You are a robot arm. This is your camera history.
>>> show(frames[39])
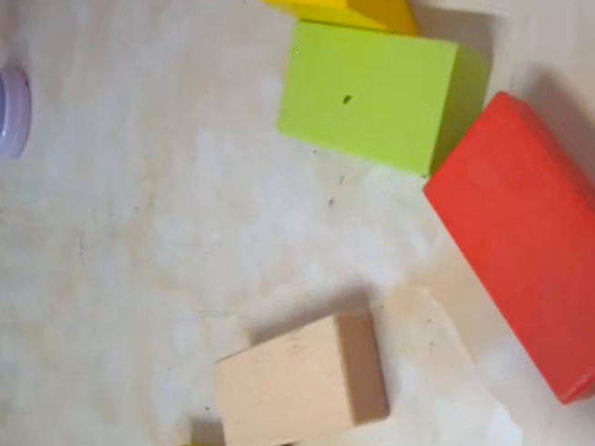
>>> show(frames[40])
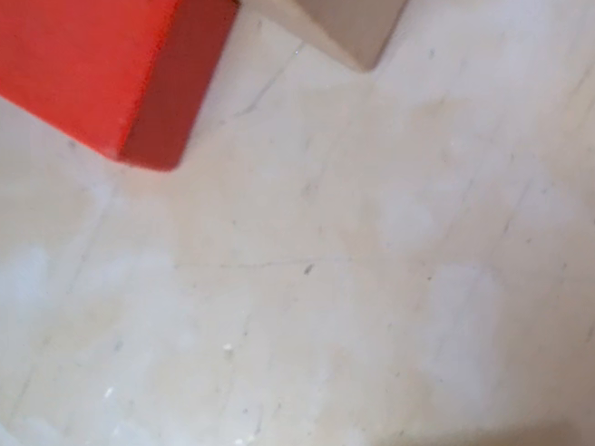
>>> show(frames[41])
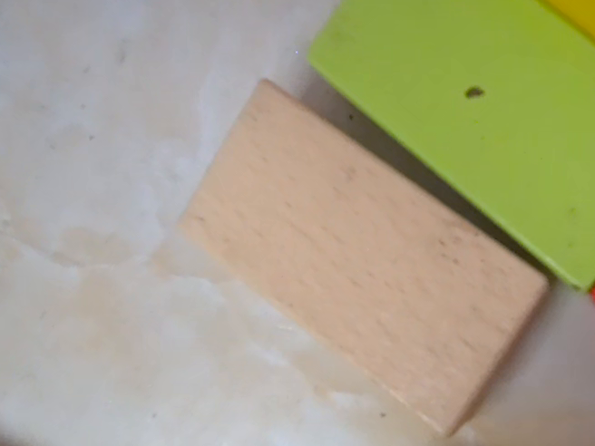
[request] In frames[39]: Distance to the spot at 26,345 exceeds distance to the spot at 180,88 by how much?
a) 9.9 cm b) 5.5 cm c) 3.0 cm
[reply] a) 9.9 cm
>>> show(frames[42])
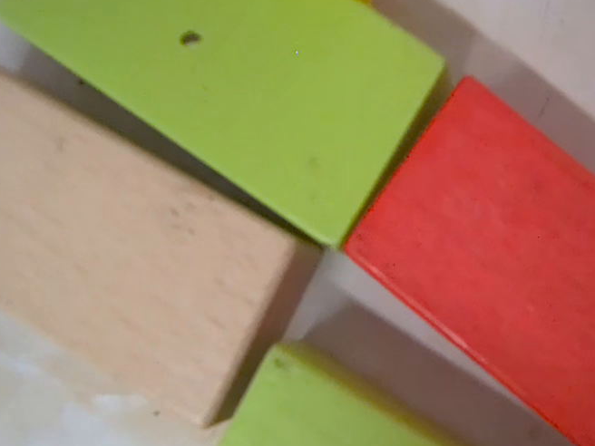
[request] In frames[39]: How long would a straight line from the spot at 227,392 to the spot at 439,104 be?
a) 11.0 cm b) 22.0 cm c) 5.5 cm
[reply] a) 11.0 cm
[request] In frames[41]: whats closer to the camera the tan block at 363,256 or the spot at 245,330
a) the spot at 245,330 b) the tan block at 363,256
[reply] b) the tan block at 363,256
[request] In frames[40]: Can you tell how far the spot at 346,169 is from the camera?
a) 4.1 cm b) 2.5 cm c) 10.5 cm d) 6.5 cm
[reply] c) 10.5 cm
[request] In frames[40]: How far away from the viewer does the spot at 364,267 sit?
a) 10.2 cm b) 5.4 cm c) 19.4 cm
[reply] a) 10.2 cm
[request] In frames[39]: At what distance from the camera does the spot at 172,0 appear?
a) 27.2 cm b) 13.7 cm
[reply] a) 27.2 cm
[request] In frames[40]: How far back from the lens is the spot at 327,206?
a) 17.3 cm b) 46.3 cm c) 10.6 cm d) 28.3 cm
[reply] c) 10.6 cm
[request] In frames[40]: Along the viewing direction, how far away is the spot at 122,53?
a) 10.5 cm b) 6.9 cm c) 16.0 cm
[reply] a) 10.5 cm
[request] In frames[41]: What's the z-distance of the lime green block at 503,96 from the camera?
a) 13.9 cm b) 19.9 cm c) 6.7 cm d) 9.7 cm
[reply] d) 9.7 cm
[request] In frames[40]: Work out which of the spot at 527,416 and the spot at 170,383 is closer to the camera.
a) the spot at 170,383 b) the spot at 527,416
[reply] b) the spot at 527,416
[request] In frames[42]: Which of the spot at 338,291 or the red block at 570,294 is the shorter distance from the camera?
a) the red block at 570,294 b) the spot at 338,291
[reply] a) the red block at 570,294
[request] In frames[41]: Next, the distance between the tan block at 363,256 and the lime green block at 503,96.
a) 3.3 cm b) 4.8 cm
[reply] a) 3.3 cm
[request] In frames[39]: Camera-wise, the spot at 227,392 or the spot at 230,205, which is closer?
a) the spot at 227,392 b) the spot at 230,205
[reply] a) the spot at 227,392
